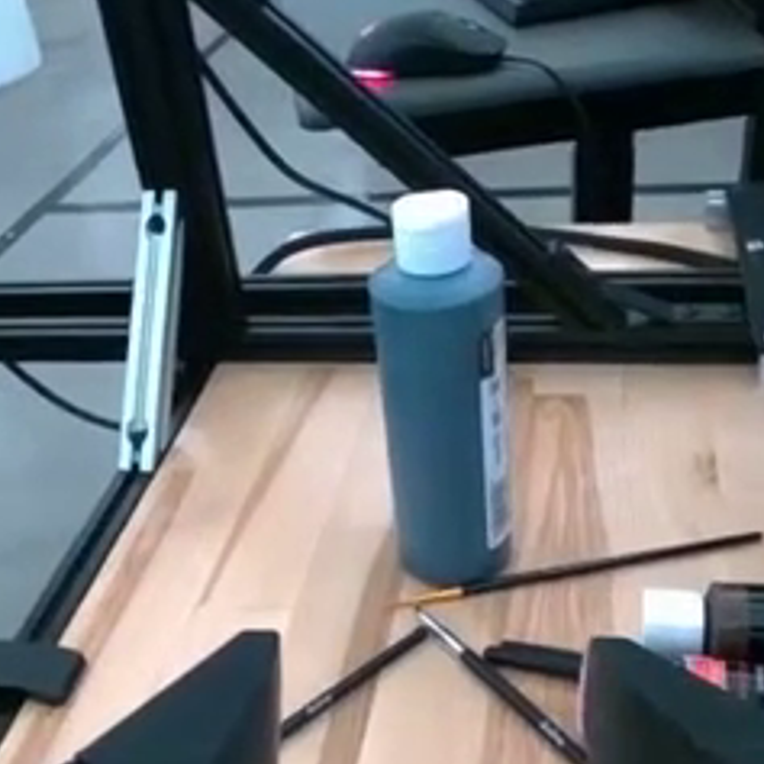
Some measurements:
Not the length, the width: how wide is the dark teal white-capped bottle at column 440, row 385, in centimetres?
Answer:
4.6cm.
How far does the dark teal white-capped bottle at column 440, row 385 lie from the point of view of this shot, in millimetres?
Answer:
386mm.
